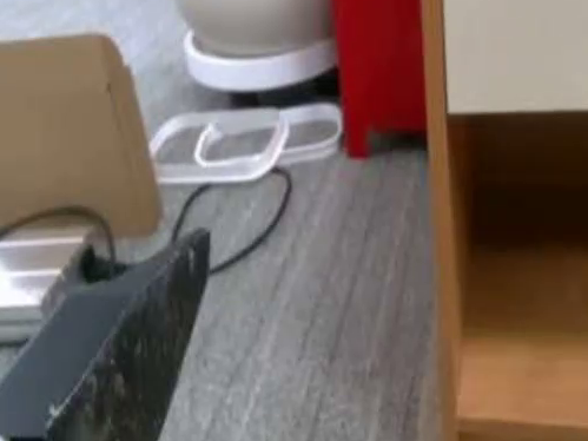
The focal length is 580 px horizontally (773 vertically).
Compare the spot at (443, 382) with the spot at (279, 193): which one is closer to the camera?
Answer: The spot at (443, 382).
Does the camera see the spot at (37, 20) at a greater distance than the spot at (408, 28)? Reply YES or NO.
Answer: YES.
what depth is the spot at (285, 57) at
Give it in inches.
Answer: 41.0 in.
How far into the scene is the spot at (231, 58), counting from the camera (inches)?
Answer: 41.8 in.
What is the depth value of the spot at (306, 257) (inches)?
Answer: 30.6 in.
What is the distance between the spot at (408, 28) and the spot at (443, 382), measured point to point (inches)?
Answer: 19.9 in.
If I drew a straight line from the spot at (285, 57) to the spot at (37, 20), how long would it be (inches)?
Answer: 46.3 in.
